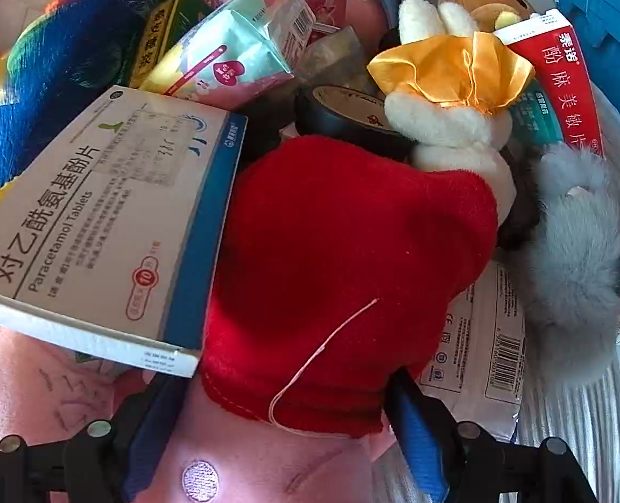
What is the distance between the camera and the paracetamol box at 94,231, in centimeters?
~7.2cm
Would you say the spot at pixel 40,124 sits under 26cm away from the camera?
yes
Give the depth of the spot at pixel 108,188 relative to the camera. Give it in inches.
~3.2in
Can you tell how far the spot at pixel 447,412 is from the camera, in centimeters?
~8.1cm
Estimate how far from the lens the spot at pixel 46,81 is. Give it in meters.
~0.116m
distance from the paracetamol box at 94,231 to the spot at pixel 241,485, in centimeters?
~7.8cm
